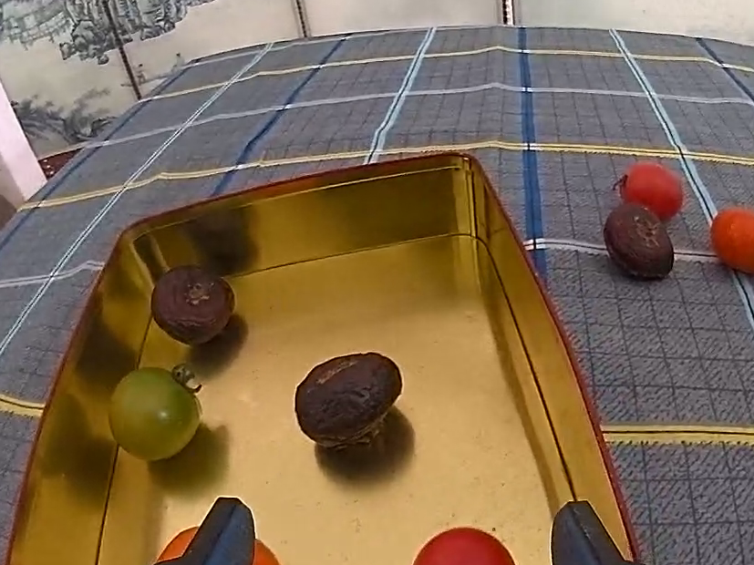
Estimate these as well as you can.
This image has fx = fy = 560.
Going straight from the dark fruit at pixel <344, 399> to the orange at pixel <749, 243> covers 0.197 meters.
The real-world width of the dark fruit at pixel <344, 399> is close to 0.037 meters.
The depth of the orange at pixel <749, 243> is 0.221 meters.
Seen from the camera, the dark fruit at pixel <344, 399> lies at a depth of 0.188 meters.
